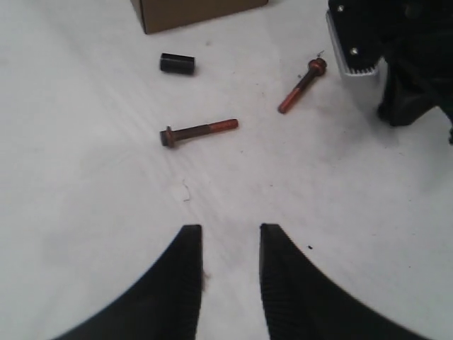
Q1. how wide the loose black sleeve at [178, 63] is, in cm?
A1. ~1.7 centimetres

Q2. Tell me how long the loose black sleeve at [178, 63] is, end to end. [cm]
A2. ~3.4 centimetres

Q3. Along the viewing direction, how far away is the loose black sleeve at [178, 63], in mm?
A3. ~347 millimetres

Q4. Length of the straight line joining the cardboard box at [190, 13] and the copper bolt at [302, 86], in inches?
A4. ~5.7 inches

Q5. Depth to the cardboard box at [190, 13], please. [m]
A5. ~0.378 metres

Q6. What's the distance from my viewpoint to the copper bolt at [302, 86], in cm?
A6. ~35.3 centimetres

